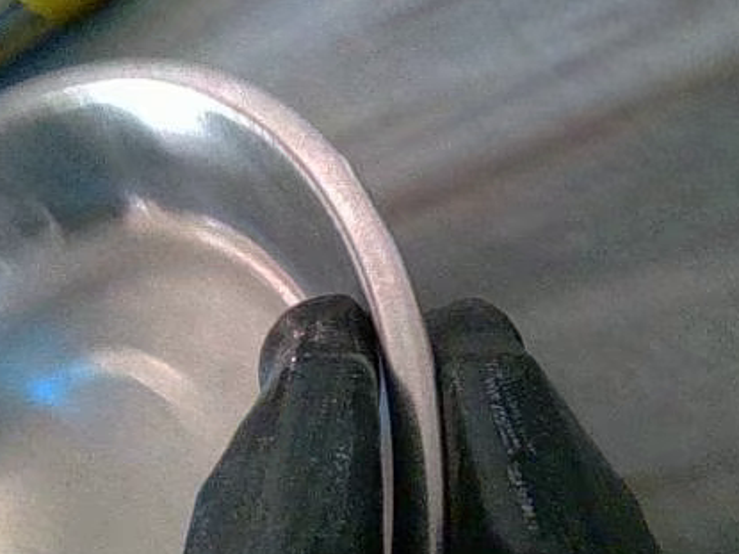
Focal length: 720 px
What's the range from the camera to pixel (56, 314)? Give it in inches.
6 inches
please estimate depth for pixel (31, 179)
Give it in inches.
6 inches
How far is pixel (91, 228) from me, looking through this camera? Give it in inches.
6 inches
